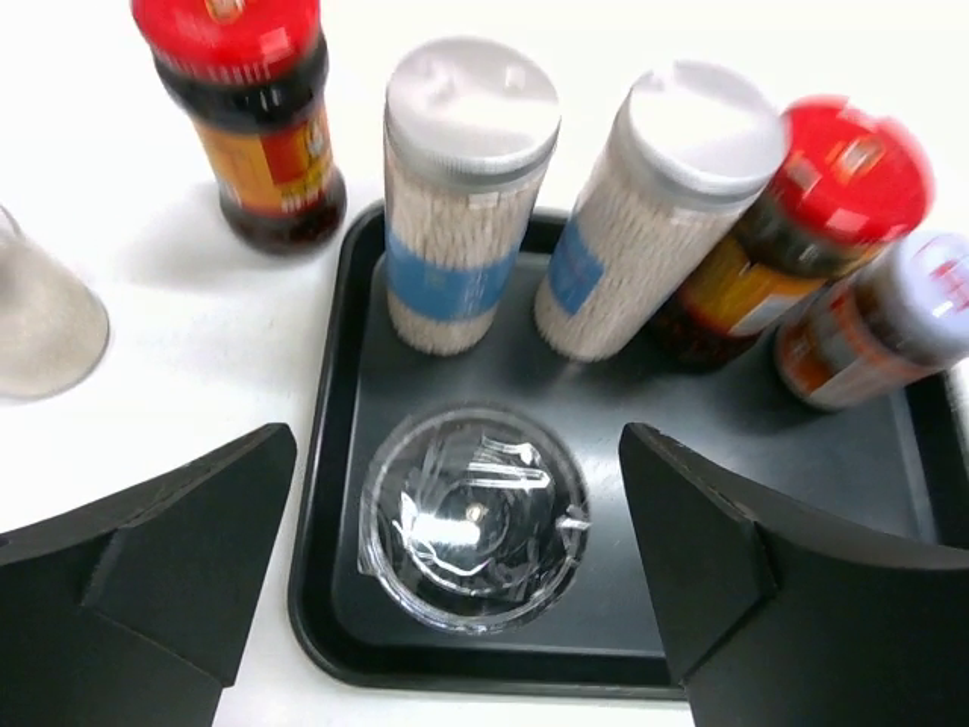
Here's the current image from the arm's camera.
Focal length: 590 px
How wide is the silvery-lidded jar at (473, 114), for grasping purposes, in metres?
0.054 metres, roughly.
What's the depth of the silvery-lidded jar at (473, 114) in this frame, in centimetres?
Its depth is about 18.6 centimetres.
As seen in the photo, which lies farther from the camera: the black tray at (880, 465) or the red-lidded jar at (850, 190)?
The black tray is farther.
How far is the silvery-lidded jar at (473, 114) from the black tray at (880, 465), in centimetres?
About 29.7 centimetres, straight-line.
